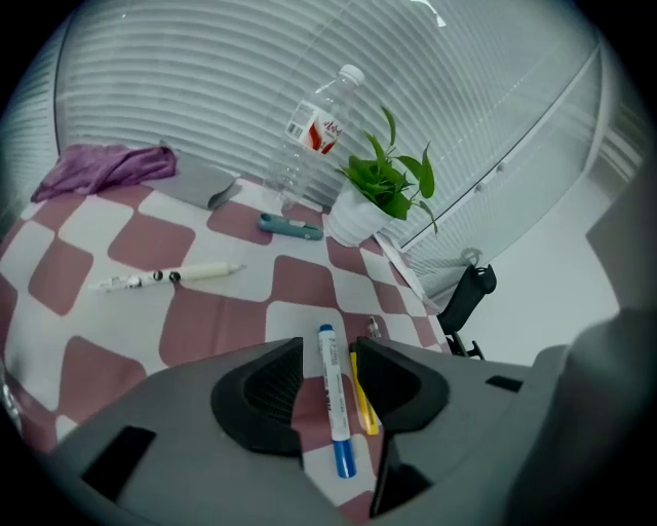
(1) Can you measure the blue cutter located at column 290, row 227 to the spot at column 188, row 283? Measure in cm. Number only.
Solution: 14.4
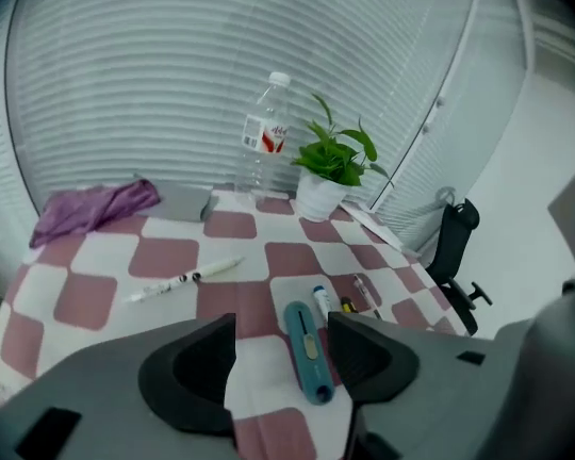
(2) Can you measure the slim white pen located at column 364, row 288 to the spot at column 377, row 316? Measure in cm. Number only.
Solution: 4.7
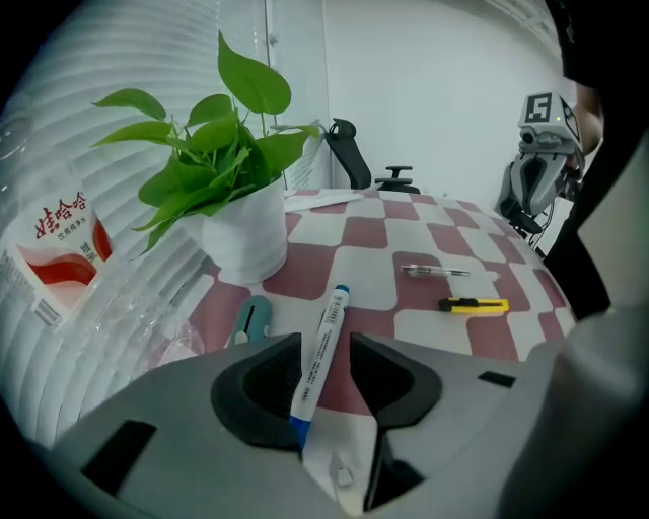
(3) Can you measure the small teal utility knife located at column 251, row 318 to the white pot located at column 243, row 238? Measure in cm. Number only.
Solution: 6.8
